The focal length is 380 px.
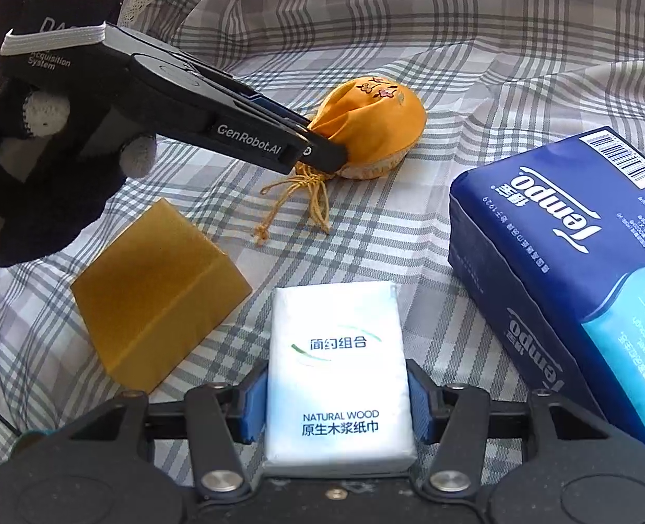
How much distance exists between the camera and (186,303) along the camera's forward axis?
0.600ft

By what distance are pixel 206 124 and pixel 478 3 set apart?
1.138 feet

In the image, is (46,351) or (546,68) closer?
(46,351)

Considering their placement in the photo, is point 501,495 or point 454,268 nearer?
point 501,495

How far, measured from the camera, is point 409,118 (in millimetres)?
209

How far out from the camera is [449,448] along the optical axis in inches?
2.53

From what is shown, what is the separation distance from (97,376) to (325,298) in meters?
0.168

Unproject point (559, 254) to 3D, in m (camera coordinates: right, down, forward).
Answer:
(0.077, -0.003, 0.111)

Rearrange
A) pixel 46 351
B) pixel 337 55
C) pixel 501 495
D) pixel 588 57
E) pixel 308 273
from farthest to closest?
1. pixel 337 55
2. pixel 588 57
3. pixel 46 351
4. pixel 308 273
5. pixel 501 495

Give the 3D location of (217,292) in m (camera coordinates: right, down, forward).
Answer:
(-0.053, 0.015, 0.193)

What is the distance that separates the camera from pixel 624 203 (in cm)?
11.3

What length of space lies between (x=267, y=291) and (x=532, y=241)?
13.7 centimetres

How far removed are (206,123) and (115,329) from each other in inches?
4.58

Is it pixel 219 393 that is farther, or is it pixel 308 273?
pixel 308 273

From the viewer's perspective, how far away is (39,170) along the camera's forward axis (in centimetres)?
13.1

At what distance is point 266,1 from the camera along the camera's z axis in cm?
41.5

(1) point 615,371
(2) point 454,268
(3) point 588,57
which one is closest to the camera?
(1) point 615,371

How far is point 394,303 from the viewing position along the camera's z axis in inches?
5.34

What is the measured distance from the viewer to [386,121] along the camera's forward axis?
20.3cm

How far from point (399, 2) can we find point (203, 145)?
0.345 meters

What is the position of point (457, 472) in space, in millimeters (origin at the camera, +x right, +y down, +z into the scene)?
(23, 36, 56)

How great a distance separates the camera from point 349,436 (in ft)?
0.349

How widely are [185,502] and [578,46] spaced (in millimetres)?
432
